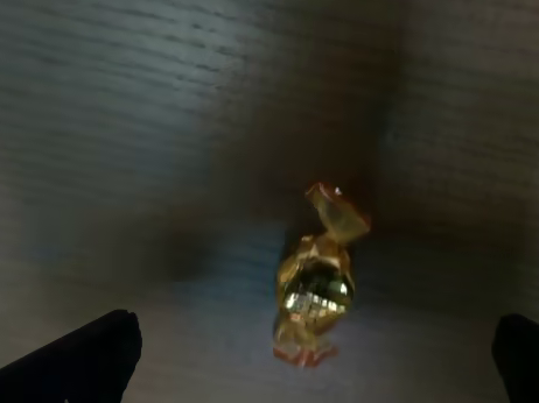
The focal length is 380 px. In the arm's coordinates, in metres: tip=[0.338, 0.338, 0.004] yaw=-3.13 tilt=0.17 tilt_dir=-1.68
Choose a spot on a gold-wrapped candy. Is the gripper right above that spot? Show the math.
Gold-wrapped candy: pixel (315, 288)
Where the gripper would land: (320, 312)
Error right in the picture ≈ -0.002 m
Error up in the picture ≈ 0.007 m
Picture right, in the arm's axes = (cos(yaw), sin(yaw)) = (cos(-3.13), sin(-3.13)) = (-1.000, -0.012)
Picture up, in the arm's axes = (-sin(yaw), cos(yaw)) = (0.012, -1.000)
Move = error right · picture right + error up · picture up = -0.002 · (-1.000, -0.012) + 0.007 · (0.012, -1.000) = (0.002, -0.007) m
Target = tip + move = (0.338, 0.338) + (0.002, -0.007) = (0.340, 0.331) m
Distance to move = √(0.002² + (-0.007)²) = 0.007 m
Lined up (within 0.02 m)? 0.007 < 0.02, so yes
